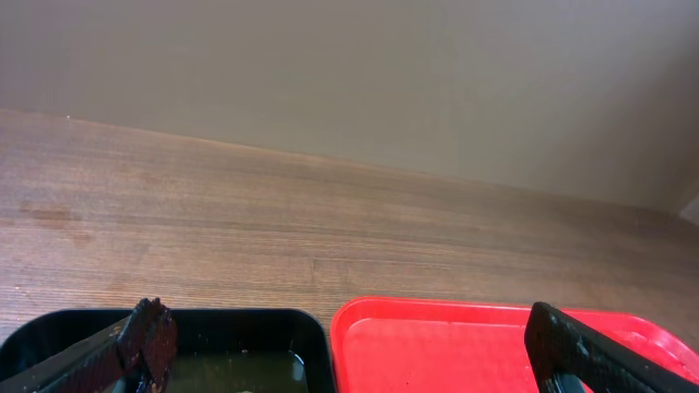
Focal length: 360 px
how far to the black glossy tray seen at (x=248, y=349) from the fingertips
(Unit: mm) Leave out the unit.
205

